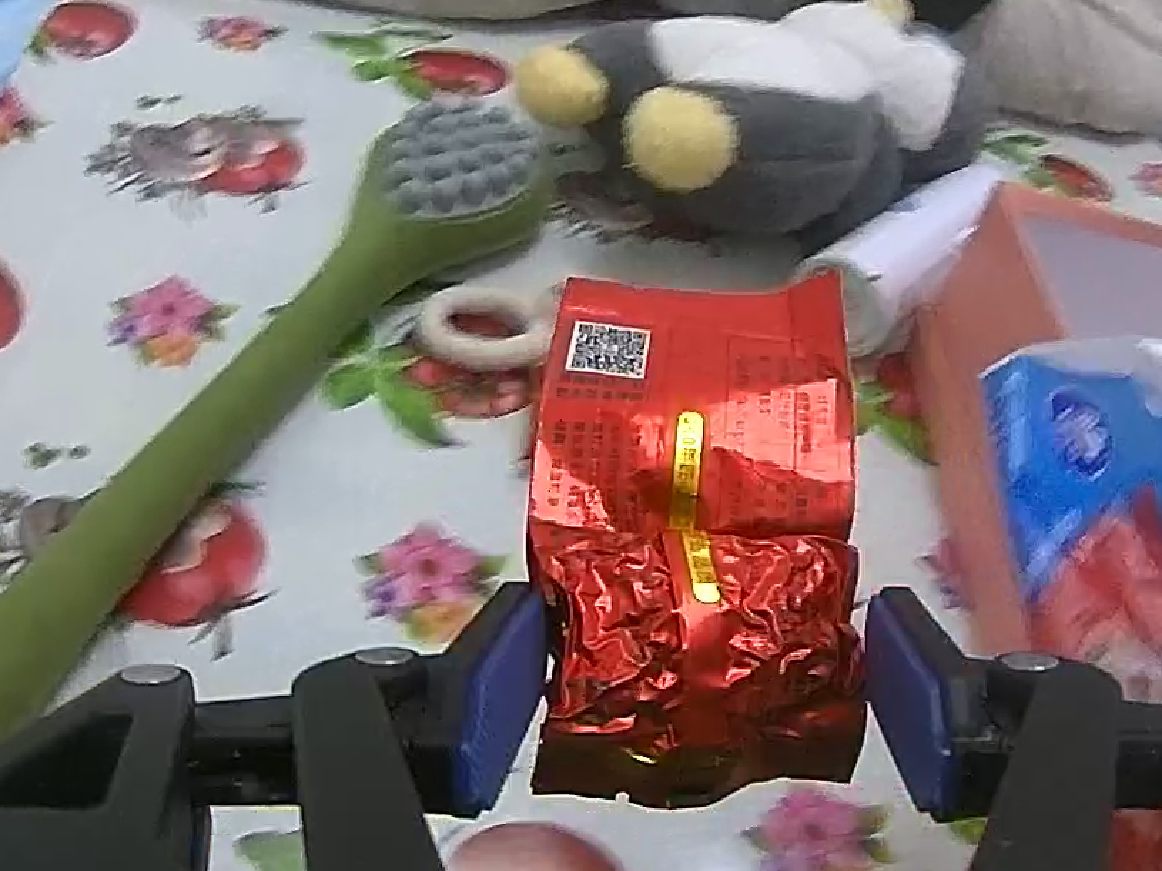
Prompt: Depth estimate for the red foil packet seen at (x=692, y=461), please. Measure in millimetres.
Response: Depth: 170 millimetres.

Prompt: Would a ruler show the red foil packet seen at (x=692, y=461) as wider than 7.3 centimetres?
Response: No.

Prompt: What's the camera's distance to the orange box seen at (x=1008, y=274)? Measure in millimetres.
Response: It's 502 millimetres away.

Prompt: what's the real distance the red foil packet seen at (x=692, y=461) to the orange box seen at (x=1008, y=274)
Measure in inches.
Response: Around 14.5 inches.

